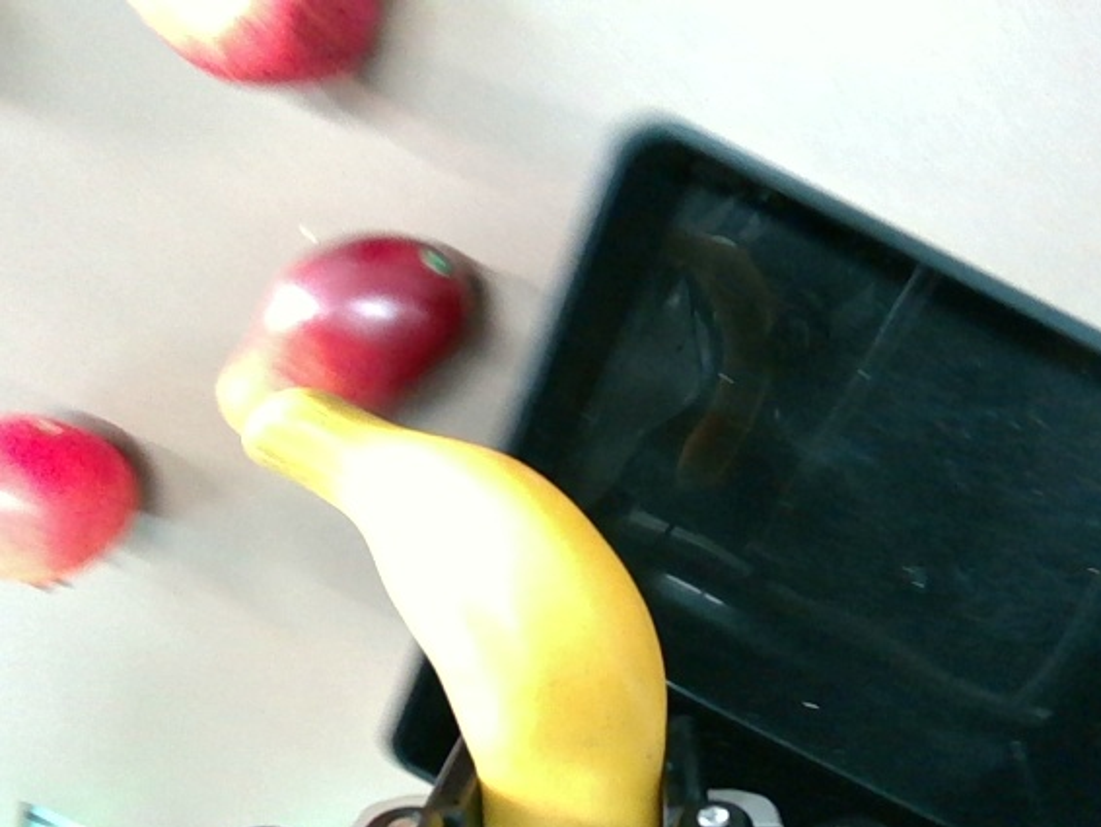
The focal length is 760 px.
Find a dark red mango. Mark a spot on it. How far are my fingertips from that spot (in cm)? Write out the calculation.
Where the fingertips would meet: pixel (581, 760), depth ≈ 16.4 cm
Dark red mango: pixel (360, 322), depth ≈ 26.5 cm
Ahead = object depth - fingertip depth = 26.5 - 16.4 = 10.1 cm
Right of the fingertips ≈ -8.4 cm
Down from the fingertips ≈ -11.6 cm
Distance = sqrt(ahead^2 + right^2 + down^2) = sqrt(10.1^2 + (-8.4)^2 + (-11.6)^2) = 17.5 cm
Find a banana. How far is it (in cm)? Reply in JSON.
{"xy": [487, 623], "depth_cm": 12.4}
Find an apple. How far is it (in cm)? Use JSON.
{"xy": [253, 30], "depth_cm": 22.5}
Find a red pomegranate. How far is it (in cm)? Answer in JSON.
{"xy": [61, 497], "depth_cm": 34.1}
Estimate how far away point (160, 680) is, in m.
0.452
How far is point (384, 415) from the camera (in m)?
0.297
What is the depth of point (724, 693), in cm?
35.7
